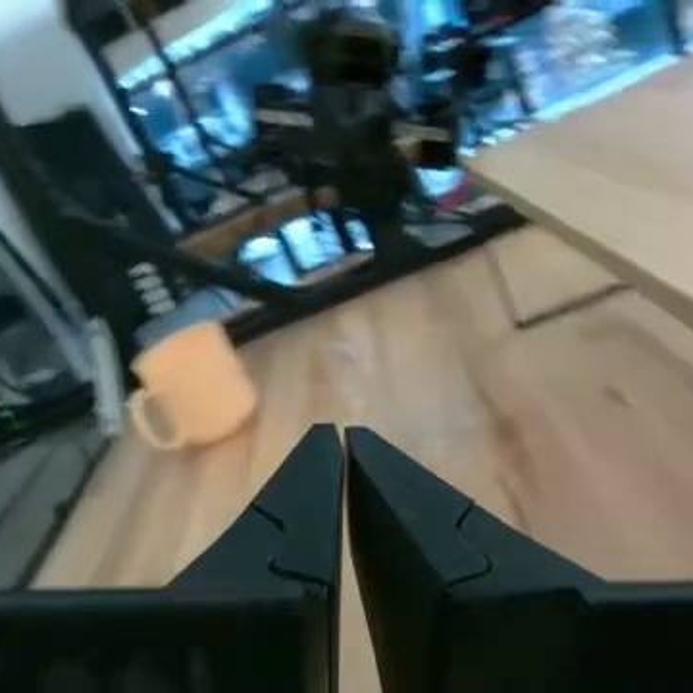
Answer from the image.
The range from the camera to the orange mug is 54.0 cm.
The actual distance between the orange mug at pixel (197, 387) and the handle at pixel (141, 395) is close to 4.7 cm.
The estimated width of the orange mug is 11.0 cm.
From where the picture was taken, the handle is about 52.9 cm away.
